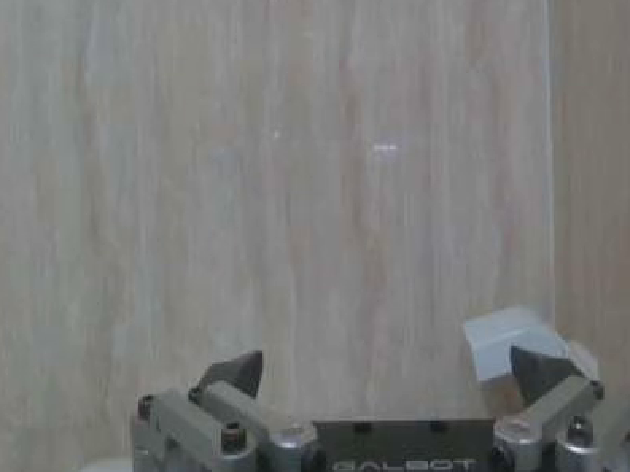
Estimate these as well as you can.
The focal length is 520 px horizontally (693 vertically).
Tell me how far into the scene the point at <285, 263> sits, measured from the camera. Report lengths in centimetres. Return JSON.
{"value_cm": 79.6}
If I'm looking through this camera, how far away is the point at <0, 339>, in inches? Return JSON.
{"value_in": 33.1}
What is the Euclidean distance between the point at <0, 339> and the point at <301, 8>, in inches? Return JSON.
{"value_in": 23.4}
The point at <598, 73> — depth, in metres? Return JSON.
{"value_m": 0.579}
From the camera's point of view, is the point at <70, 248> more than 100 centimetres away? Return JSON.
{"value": false}
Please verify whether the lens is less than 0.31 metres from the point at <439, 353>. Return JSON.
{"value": false}
